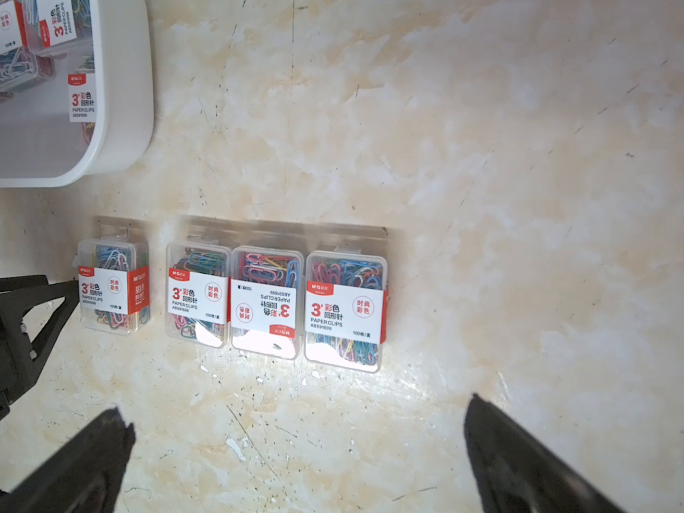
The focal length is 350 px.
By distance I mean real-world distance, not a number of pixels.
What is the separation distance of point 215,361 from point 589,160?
0.28 m

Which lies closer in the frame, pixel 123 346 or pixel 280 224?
pixel 280 224

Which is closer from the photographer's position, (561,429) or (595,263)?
(595,263)

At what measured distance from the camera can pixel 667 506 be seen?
24.4 centimetres

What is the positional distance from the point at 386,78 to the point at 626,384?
221mm

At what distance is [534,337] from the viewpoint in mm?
237

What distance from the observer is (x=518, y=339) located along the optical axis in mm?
239

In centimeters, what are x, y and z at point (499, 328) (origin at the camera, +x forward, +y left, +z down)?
(24.0, -9.7, 4.1)

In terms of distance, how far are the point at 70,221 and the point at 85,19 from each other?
15.6 centimetres

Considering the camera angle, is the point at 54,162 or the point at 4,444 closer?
the point at 54,162

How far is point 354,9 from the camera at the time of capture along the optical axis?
21.6 centimetres

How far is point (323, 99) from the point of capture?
0.753 ft

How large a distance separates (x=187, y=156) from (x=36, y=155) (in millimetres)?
154

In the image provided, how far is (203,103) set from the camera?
0.796 ft

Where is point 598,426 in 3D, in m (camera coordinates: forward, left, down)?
(0.241, -0.151, 0.093)

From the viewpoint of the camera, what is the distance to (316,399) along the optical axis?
0.27m

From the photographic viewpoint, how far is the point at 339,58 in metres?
0.22
